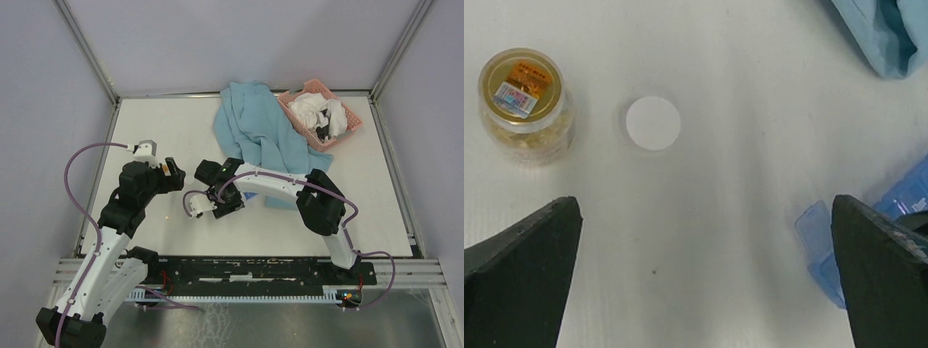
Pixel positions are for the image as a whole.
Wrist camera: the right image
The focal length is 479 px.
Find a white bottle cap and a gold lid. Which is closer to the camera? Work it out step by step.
White bottle cap: at (653, 121), depth ~ 33.9 cm
Gold lid: at (524, 102), depth ~ 22.6 cm
Depths: 22.6 < 33.9
Closer to the camera: gold lid
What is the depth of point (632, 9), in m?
0.35
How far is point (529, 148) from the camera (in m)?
0.27
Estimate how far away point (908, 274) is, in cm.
9.1
